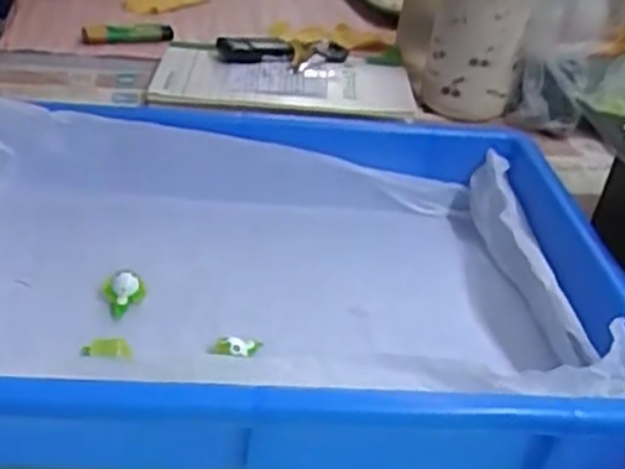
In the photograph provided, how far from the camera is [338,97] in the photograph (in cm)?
60.3

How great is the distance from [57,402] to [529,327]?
0.886 ft

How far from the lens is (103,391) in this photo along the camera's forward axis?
0.953 feet

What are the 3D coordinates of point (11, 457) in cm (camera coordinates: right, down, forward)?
(-12.5, 9.3, 31.8)

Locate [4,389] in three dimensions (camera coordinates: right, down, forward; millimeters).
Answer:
(-114, 57, 283)

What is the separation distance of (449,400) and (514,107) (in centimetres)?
34.8

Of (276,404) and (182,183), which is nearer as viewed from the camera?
(276,404)

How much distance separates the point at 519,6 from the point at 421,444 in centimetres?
33.5

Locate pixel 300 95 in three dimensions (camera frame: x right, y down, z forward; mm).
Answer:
(-10, -104, 596)

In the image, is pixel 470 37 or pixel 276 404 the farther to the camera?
pixel 470 37

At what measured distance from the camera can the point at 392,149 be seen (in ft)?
1.694

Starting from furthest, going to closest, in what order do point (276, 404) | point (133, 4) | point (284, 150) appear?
point (133, 4)
point (284, 150)
point (276, 404)

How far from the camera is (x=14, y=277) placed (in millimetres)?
444

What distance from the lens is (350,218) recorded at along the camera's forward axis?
519 millimetres

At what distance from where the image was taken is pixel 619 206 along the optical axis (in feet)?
1.679

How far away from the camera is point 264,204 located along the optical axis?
1.721 ft

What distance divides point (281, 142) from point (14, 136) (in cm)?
17.1

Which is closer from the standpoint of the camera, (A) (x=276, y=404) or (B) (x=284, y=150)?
(A) (x=276, y=404)

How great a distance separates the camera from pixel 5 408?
28.5cm

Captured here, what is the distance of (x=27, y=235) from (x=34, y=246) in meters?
0.012

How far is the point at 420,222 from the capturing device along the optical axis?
0.515 meters

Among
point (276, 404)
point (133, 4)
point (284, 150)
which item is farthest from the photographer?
point (133, 4)

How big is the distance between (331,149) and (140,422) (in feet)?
0.878
